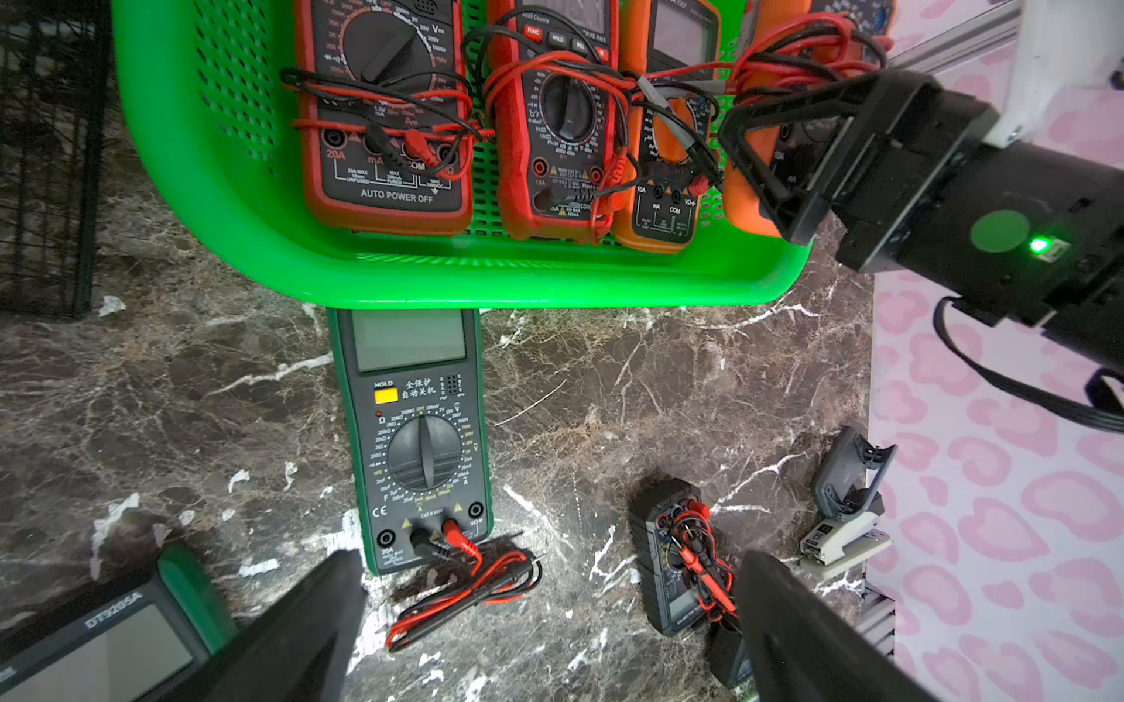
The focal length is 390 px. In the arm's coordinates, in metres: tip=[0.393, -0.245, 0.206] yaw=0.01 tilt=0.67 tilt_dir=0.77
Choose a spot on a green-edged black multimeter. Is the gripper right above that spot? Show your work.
Green-edged black multimeter: pixel (138, 630)
Spot straight below the gripper: (413, 433)
Offset right in the image ≈ -0.125 m
Offset up in the image ≈ -0.076 m
Image right, in the arm's axes = (cos(yaw), sin(yaw)) = (cos(0.01), sin(0.01)) = (1.000, 0.010)
Image up, in the arm's axes = (-sin(yaw), cos(yaw)) = (-0.010, 1.000)
Move = offset right * image right + offset up * image up = -0.125 * (1.000, 0.010) + (-0.076) * (-0.010, 1.000) = (-0.124, -0.077) m
Goal = tip + move = (0.393, -0.245) + (-0.124, -0.077) = (0.269, -0.322) m
Length of the move = sqrt((-0.124)^2 + (-0.077)^2) = 0.146 m
Lined up (within 0.02 m)? 0.146 >= 0.02, so no
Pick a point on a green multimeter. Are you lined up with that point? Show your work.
Green multimeter: pixel (407, 354)
Spot straight below the gripper: (413, 433)
Offset right in the image ≈ -0.003 m
Offset up in the image ≈ 0.045 m
Image right, in the arm's axes = (cos(yaw), sin(yaw)) = (cos(0.01), sin(0.01)) = (1.000, 0.010)
Image up, in the arm's axes = (-sin(yaw), cos(yaw)) = (-0.010, 1.000)
Move = offset right * image right + offset up * image up = -0.003 * (1.000, 0.010) + 0.045 * (-0.010, 1.000) = (-0.003, 0.045) m
Goal = tip + move = (0.393, -0.245) + (-0.003, 0.045) = (0.390, -0.200) m
Length of the move = sqrt((-0.003)^2 + 0.045^2) = 0.045 m
Lined up (within 0.02 m)? 0.045 >= 0.02, so no
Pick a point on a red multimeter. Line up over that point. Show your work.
Red multimeter: pixel (556, 115)
Spot straight below the gripper: (413, 433)
Offset right in the image ≈ 0.077 m
Offset up in the image ≈ 0.179 m
Image right, in the arm's axes = (cos(yaw), sin(yaw)) = (cos(0.01), sin(0.01)) = (1.000, 0.010)
Image up, in the arm's axes = (-sin(yaw), cos(yaw)) = (-0.010, 1.000)
Move = offset right * image right + offset up * image up = 0.077 * (1.000, 0.010) + 0.179 * (-0.010, 1.000) = (0.075, 0.180) m
Goal = tip + move = (0.393, -0.245) + (0.075, 0.180) = (0.468, -0.065) m
Length of the move = sqrt(0.075^2 + 0.180^2) = 0.195 m
Already lined up (within 0.02 m)? 0.195 >= 0.02, so no
